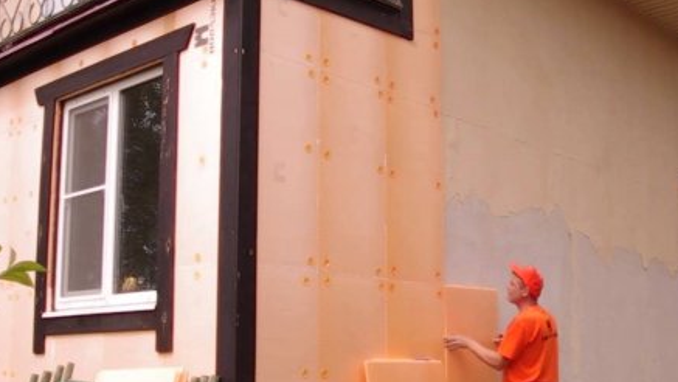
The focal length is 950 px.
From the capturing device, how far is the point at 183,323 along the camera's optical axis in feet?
18.3

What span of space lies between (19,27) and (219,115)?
13.0 ft

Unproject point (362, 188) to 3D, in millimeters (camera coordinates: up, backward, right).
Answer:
(13, -6081, 148)

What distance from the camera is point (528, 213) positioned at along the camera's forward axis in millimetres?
7590

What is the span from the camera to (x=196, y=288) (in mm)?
5549

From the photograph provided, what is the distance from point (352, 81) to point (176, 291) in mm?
1761

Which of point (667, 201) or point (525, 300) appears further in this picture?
point (667, 201)

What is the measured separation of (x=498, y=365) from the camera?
6.24 m

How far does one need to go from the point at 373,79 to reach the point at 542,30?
241cm

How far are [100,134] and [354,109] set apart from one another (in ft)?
6.61

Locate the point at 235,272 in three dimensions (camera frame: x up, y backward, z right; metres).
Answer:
(-0.46, -5.30, -0.58)

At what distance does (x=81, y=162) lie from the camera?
707cm

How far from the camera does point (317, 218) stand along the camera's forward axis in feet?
18.9

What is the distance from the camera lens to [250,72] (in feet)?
18.4

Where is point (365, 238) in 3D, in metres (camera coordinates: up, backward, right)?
(-0.30, -6.03, 0.17)

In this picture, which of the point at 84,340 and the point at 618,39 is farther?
the point at 618,39

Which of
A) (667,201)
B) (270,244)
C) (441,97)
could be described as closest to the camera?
(270,244)

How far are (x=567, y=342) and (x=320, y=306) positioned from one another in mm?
2929

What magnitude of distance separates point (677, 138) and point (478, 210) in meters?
3.95

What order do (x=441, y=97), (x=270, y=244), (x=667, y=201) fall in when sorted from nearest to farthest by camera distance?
(x=270, y=244) → (x=441, y=97) → (x=667, y=201)

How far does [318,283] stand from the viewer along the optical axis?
18.7ft

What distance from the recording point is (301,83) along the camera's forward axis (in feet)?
19.3
